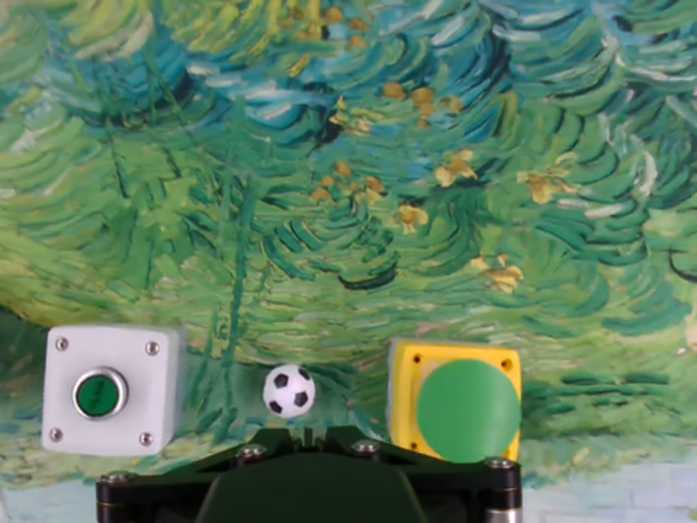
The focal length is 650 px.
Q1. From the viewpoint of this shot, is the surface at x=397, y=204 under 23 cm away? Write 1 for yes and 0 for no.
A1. 0

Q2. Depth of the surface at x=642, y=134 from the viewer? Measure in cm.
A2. 48.4

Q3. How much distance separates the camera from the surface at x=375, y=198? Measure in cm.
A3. 46.7

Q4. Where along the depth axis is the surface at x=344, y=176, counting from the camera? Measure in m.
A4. 0.466

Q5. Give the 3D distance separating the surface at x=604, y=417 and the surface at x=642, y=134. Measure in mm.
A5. 204

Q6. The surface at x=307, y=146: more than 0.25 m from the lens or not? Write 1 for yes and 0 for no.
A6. 1

